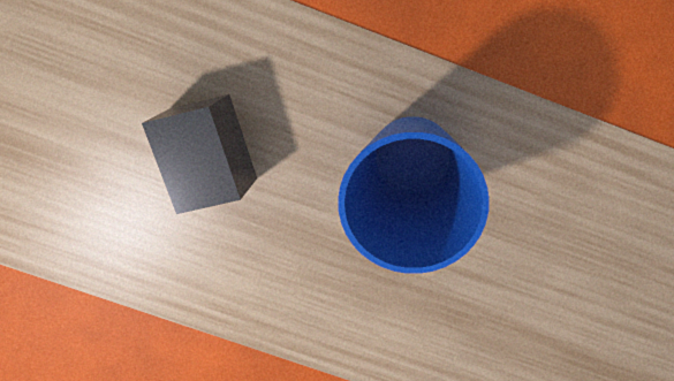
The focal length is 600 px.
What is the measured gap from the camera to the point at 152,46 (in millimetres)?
344

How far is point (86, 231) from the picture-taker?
1.269 ft

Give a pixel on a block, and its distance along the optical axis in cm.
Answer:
(201, 153), 32.1 cm

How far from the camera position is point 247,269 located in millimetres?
383

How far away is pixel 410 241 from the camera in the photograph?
0.994ft

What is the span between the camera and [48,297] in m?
0.407

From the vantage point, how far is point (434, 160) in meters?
0.342

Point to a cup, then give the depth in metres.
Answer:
(413, 198), 0.344 metres

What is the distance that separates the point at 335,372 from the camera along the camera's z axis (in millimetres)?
401

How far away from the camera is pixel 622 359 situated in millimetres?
375
